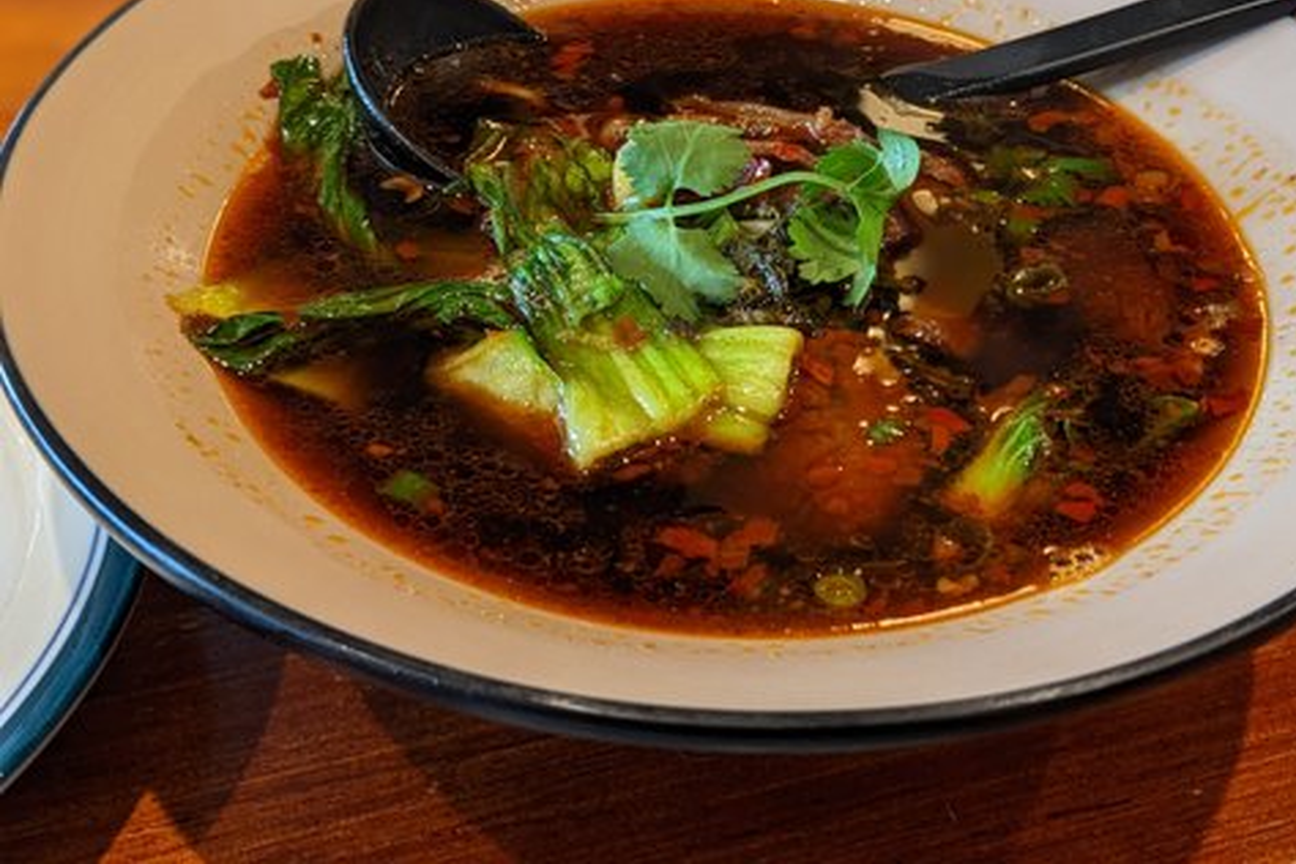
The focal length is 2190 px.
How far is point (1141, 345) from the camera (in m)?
0.368
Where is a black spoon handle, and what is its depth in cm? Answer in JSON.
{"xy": [1138, 31], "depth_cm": 40.9}
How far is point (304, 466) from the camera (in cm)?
32.8
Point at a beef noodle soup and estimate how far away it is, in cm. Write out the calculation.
Position in the image: (731, 324)
Edges: (173, 299), (1256, 356)
Size in the image = √((1256 - 173)² + (356 - 299)²) = 1084 px
Actual size ≈ 17.6 cm
Depth = focal length × actual size / size in the image = 2190 × 17.6 / 1084 = 35.6 cm
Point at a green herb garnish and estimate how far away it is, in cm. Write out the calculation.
Position in the image: (714, 173)
Edges: (600, 217), (898, 198)
Size in the image = √((898 - 600)² + (217 - 198)²) = 299 px
Actual size ≈ 4.9 cm
Depth = focal length × actual size / size in the image = 2190 × 4.9 / 299 = 35.9 cm
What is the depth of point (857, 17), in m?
0.445
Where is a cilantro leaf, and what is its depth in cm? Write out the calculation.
Position in the image: (854, 211)
Edges: (818, 280), (892, 132)
Size in the image = √((892 - 818)² + (280 - 132)²) = 165 px
Actual size ≈ 2.7 cm
Depth = focal length × actual size / size in the image = 2190 × 2.7 / 165 = 35.8 cm
